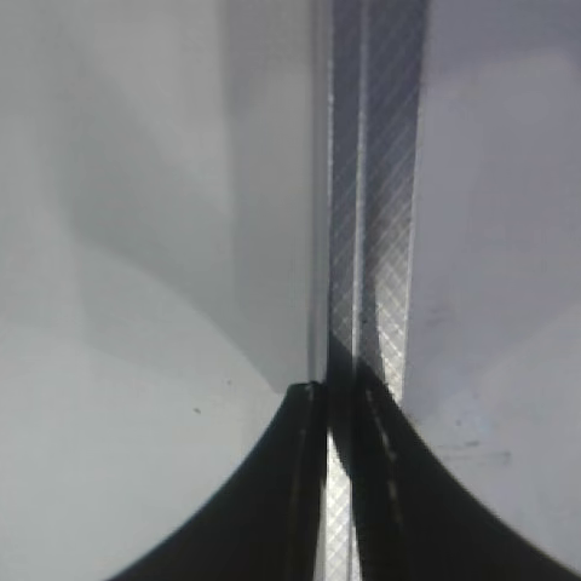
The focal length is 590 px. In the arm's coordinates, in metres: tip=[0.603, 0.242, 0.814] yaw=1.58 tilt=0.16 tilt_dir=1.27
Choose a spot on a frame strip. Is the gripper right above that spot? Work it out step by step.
Frame strip: pixel (378, 182)
Going straight down, the gripper lands at: (333, 419)
Gap right in the picture ≈ 0.008 m
Gap up in the picture ≈ 0.052 m
Picture right, in the arm's axes = (cos(yaw), sin(yaw)) = (cos(1.58), sin(1.58)) = (-0.009, 1.000)
Picture up, in the arm's axes = (-sin(yaw), cos(yaw)) = (-1.000, -0.009)
Move = gap right × picture right + gap up × picture up = 0.008 × (-0.009, 1.000) + 0.052 × (-1.000, -0.009) = (-0.052, 0.008) m
Target = tip + move = (0.603, 0.242) + (-0.052, 0.008) = (0.551, 0.250) m
Distance to move = √((-0.052)² + 0.008²) = 0.053 m
Lined up (within 0.02 m)? 0.053 ≥ 0.02, so no
